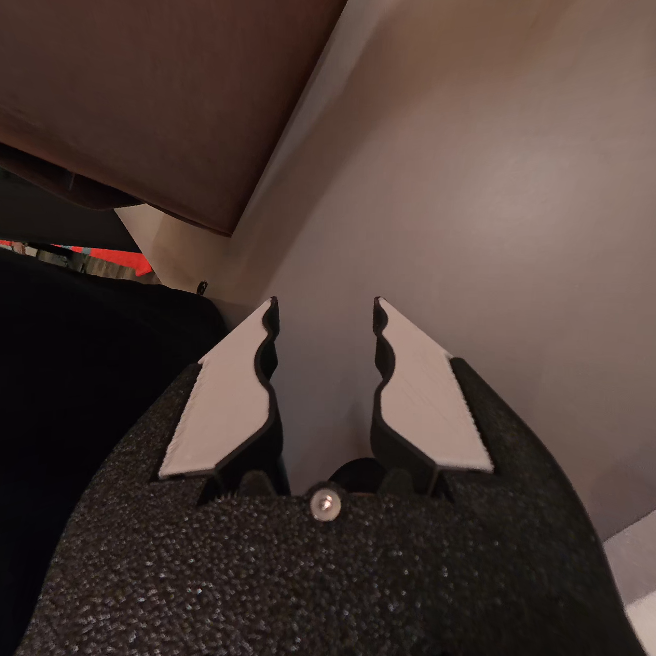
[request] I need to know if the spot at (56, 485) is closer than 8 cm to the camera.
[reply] no
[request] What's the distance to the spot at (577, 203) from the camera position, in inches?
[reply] approximately 6.4 in
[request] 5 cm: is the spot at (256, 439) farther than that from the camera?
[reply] yes
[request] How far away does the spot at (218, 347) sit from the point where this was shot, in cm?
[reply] approximately 9.9 cm
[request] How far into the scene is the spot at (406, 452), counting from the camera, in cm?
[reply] approximately 6.6 cm
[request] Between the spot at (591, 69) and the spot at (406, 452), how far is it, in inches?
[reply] approximately 10.1 in
